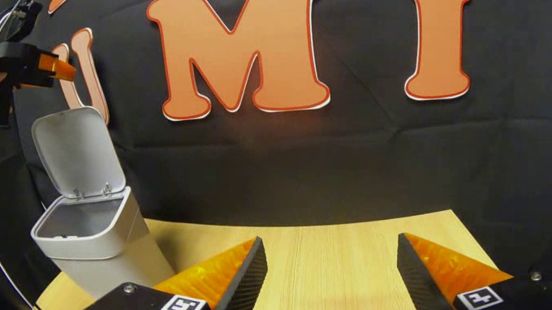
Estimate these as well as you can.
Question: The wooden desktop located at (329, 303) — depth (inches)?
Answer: 16.7 inches

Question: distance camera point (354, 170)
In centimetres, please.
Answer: 53.4 centimetres

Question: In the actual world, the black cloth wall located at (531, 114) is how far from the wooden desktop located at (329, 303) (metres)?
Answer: 0.668 metres

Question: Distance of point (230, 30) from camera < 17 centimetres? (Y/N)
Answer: N

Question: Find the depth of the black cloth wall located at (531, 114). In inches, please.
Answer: 15.4 inches

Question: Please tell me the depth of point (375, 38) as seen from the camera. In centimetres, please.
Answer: 39.4 centimetres

